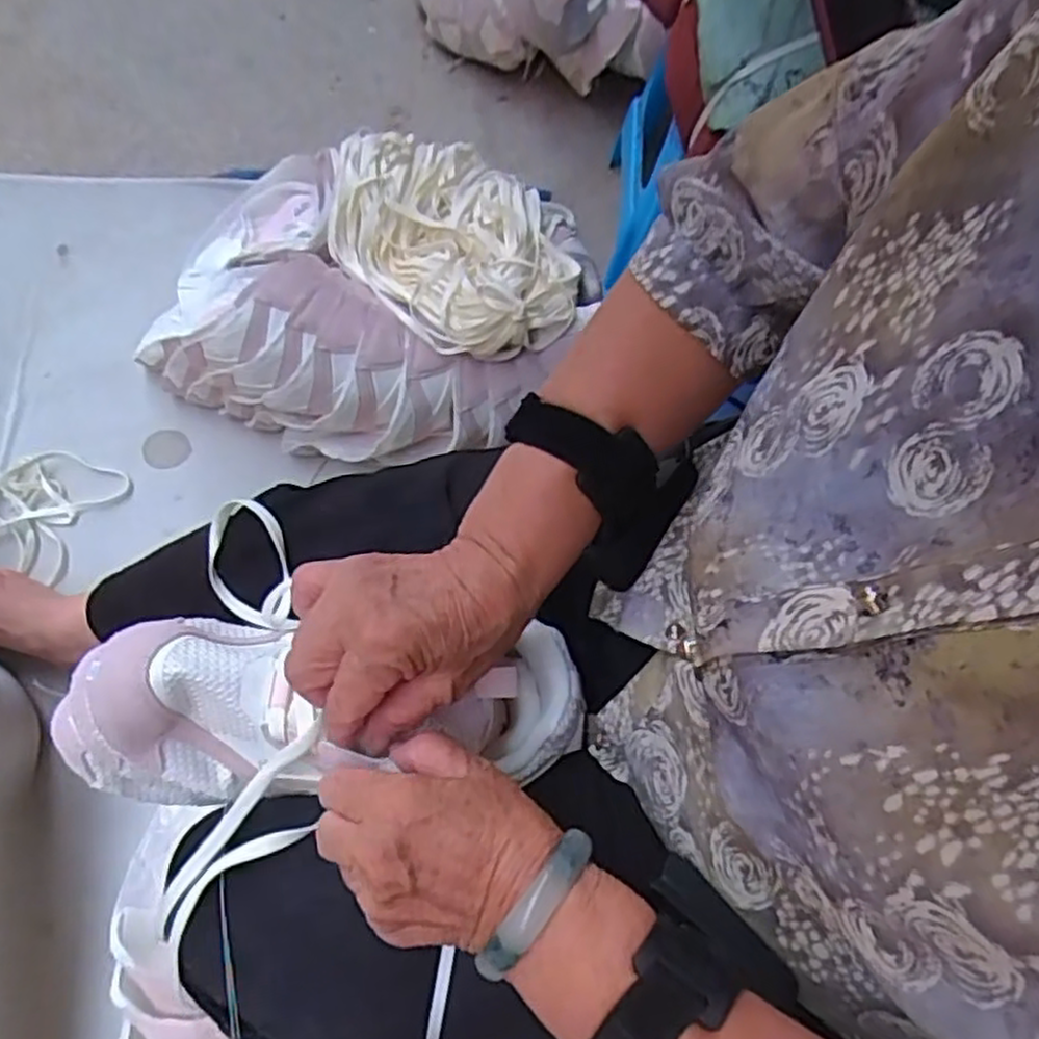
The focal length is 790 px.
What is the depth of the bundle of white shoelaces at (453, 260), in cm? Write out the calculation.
Opposite edges: (340, 144), (563, 335)
True size ≈ 28.2 cm
Size in pixels = √((563 − 340)² + (335 − 144)²) = 294 px
Distance = focal length × true size / size in pixels = 790 × 28.2 / 294 = 75.8 cm
